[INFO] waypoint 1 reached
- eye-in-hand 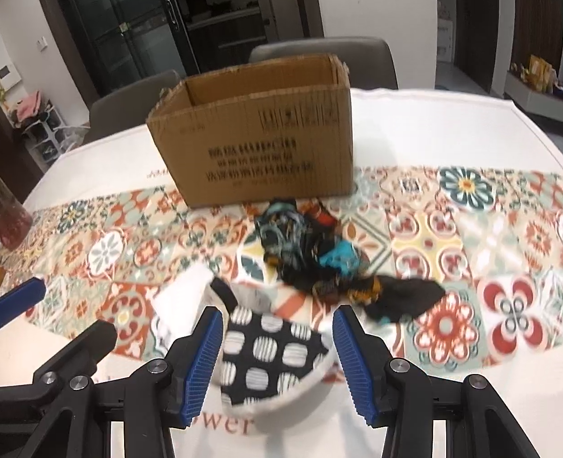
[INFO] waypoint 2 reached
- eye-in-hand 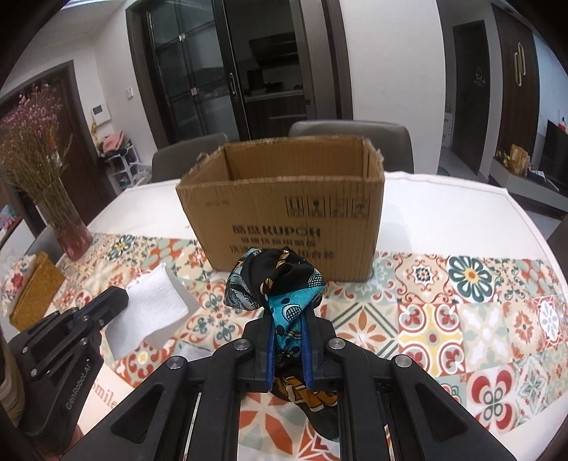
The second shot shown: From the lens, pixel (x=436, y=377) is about 0.17 meters away.
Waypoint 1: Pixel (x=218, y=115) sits 0.28 meters from the camera.
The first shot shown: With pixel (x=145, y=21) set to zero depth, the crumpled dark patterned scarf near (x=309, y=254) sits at -0.96 meters.
